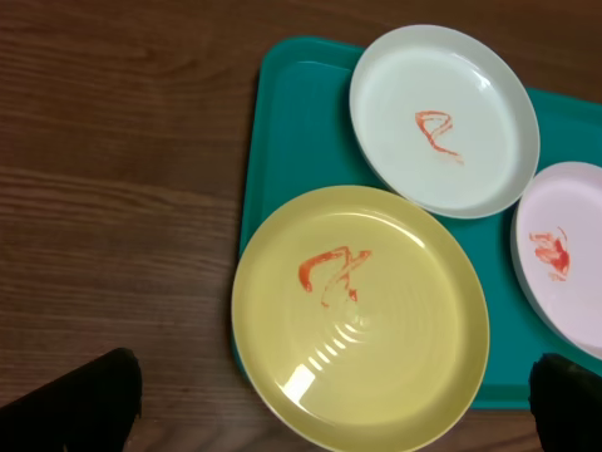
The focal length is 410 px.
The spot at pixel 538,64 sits 44.0 centimetres from the camera.
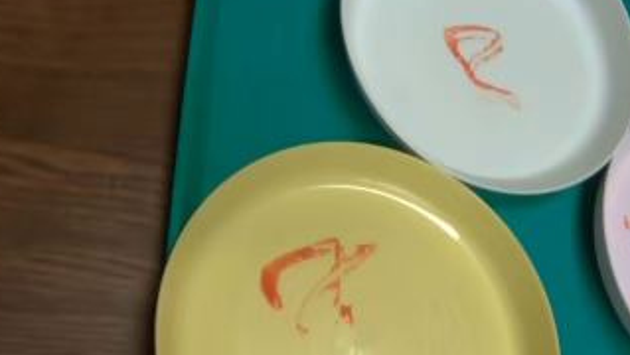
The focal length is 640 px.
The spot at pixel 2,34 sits 31.5 centimetres from the camera.
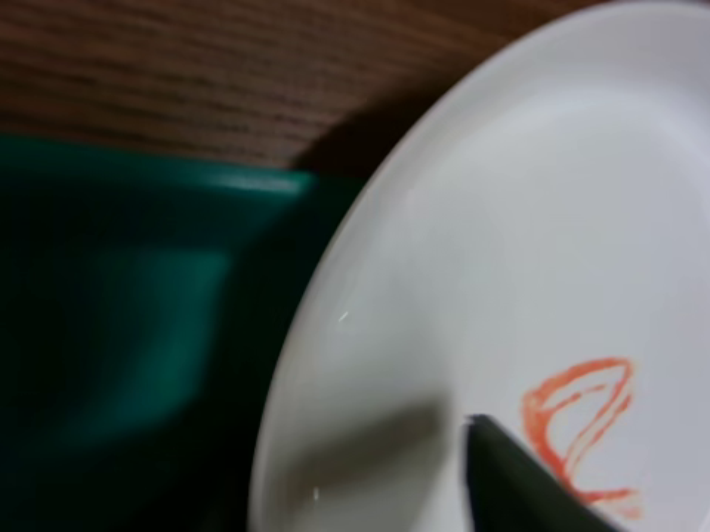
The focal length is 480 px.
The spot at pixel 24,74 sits 8.8 centimetres from the camera.
